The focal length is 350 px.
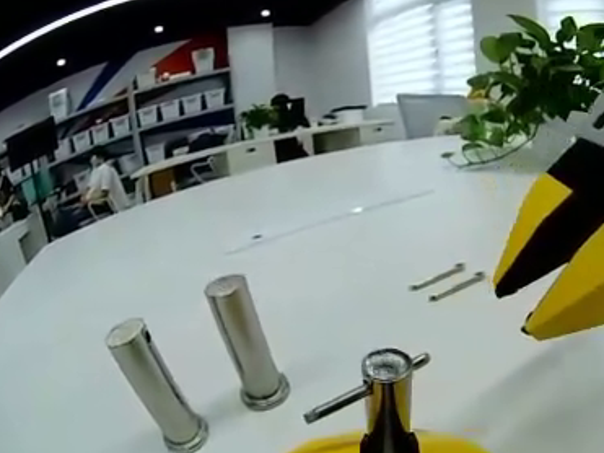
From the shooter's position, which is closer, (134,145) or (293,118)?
(293,118)

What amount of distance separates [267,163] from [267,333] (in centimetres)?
272.9

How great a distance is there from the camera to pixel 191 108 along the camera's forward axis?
4682 millimetres

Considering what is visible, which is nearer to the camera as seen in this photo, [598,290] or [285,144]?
[598,290]

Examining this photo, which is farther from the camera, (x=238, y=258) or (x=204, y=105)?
(x=204, y=105)

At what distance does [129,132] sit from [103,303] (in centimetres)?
494.6

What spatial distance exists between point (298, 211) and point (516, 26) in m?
2.779

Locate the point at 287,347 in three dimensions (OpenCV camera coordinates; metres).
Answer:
(-0.010, 0.071, 0.198)

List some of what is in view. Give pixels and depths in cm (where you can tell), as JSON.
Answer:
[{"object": "held pin", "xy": [388, 391], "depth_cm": 8.0}, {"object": "cotter pin", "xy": [342, 403]}]

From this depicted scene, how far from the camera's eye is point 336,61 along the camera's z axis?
15.961 feet

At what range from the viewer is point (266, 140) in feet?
9.280

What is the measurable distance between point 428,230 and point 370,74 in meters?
4.391

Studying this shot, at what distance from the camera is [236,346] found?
0.146m

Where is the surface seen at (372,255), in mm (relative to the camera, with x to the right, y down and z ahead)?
(62, 25, 300)

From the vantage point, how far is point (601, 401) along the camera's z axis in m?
0.099

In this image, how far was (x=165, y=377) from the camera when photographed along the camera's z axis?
0.131 meters

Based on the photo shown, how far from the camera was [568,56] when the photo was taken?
510 millimetres

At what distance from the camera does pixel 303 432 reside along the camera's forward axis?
0.444 ft
